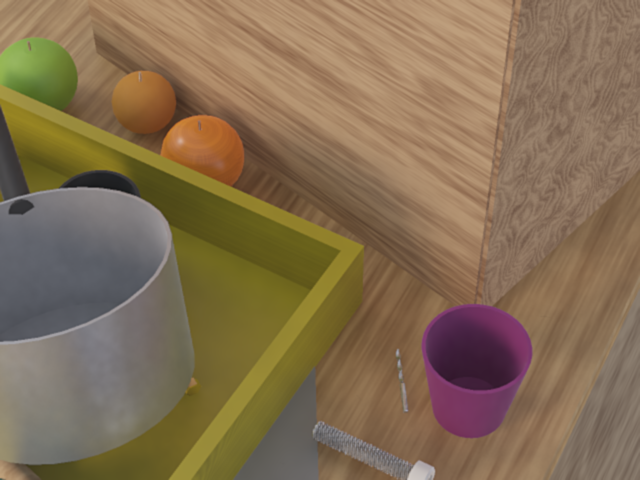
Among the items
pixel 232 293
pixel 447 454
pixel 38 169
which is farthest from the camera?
pixel 38 169

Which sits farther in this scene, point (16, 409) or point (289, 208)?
point (289, 208)

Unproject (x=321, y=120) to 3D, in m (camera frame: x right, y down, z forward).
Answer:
(0.001, -0.101, 1.195)

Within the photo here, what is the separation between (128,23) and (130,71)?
0.222ft

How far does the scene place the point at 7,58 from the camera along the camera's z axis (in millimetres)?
1322

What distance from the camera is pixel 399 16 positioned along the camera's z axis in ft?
3.397

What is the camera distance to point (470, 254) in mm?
1151

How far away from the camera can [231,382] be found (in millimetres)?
1162

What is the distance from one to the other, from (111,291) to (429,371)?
28.3cm

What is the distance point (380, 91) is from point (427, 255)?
165mm

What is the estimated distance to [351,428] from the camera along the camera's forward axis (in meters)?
1.136

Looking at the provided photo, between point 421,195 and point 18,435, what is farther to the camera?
point 421,195

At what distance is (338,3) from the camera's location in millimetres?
1080

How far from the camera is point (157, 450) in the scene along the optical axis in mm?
1120

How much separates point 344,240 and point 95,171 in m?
0.222

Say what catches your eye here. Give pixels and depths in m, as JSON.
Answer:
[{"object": "bolt", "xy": [371, 454], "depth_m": 1.097}, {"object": "cup", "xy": [474, 363], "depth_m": 1.152}]

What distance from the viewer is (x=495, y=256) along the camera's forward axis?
1.157m

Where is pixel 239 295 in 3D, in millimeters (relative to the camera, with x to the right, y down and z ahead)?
(-70, 48, 1220)
